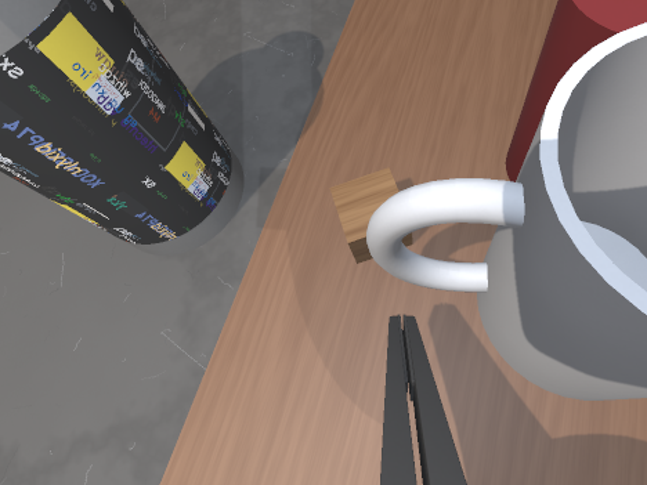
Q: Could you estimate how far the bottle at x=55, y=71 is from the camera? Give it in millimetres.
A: 108mm
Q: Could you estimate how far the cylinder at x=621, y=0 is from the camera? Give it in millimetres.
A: 94mm
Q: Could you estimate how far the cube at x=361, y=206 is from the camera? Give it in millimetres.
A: 161mm
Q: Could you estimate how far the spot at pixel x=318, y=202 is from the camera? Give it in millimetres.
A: 193mm
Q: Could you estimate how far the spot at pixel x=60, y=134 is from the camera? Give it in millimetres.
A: 120mm
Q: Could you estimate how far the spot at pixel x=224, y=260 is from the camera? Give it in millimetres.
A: 193mm
